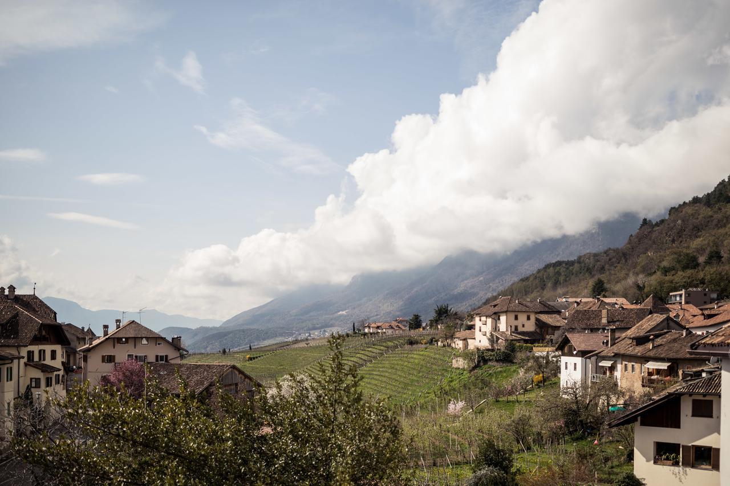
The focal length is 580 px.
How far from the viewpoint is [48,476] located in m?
17.8

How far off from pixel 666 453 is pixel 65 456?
24.4m

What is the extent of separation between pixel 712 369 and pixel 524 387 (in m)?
30.7

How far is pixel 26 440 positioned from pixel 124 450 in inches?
90.8

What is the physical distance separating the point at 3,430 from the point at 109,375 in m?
17.9

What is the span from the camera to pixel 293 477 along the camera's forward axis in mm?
14445

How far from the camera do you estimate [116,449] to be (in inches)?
590

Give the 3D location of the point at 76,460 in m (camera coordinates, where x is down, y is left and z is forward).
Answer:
(5.42, 7.20, 14.46)

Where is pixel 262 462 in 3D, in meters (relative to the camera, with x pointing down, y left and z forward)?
(5.58, 2.60, 14.74)

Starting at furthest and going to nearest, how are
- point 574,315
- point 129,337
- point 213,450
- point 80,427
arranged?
point 574,315 > point 129,337 > point 80,427 > point 213,450

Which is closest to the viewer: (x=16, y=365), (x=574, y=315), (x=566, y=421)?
(x=566, y=421)

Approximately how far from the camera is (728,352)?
18.2 m

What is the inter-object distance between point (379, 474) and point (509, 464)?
61.7 ft

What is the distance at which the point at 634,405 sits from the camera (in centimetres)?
3528

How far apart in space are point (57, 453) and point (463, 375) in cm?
5701

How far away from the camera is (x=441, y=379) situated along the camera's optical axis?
6806 cm

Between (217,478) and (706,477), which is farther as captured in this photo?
(706,477)

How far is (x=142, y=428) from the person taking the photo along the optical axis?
1474 centimetres

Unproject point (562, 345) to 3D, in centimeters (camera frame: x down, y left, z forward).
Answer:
(993, -1905, 5609)

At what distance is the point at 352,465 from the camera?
1373cm

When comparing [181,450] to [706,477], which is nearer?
[181,450]

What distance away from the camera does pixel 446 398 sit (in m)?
59.0
